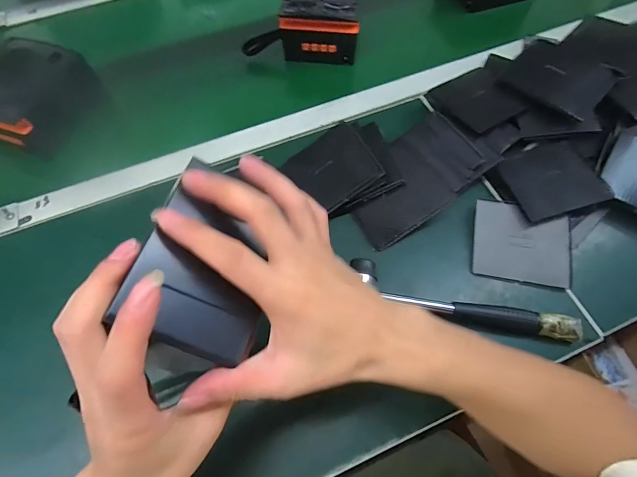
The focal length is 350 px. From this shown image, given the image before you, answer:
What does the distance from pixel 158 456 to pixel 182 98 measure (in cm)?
58.6

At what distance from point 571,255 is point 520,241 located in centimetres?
5.6

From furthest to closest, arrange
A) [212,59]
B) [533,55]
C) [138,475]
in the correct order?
[212,59] > [533,55] > [138,475]

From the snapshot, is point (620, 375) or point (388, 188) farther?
point (620, 375)

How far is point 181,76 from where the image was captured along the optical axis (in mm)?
597

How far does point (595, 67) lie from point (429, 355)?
50.2cm

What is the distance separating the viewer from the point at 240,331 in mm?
217

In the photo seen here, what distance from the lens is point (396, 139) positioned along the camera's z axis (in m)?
0.459

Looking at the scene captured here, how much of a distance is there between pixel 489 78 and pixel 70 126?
664 millimetres

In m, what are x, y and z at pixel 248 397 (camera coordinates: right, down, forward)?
(-0.041, 0.093, 0.206)

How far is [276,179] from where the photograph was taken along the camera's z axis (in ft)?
0.776

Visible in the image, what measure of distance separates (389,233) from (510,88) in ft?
0.905

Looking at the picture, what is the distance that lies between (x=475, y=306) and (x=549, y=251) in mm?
121

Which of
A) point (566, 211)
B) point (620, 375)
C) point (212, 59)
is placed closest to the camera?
point (566, 211)

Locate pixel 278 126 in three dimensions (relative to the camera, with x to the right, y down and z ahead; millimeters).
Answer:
(-60, -165, 521)

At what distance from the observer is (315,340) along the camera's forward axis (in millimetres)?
211

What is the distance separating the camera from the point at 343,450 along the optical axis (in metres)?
0.343

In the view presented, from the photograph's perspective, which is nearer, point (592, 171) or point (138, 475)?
point (138, 475)

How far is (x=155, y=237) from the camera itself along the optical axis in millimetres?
205

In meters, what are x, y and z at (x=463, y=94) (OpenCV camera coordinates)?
(0.202, -0.200, 0.490)

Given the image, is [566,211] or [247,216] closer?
[247,216]

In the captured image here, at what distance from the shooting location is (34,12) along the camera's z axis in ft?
2.139

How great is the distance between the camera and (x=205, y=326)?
0.216 metres
